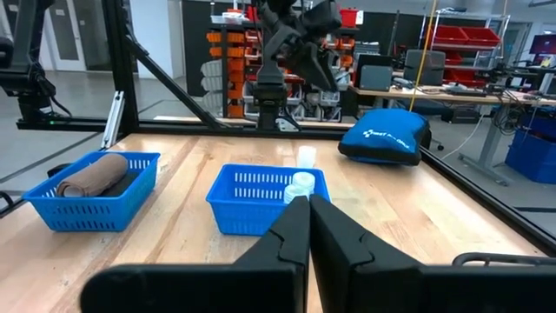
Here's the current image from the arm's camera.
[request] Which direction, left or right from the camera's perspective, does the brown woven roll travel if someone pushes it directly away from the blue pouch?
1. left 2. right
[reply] 1. left
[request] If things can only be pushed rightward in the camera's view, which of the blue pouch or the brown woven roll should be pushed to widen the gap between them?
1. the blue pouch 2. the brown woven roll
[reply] 1. the blue pouch
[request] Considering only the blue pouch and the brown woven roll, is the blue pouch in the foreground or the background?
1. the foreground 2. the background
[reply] 2. the background
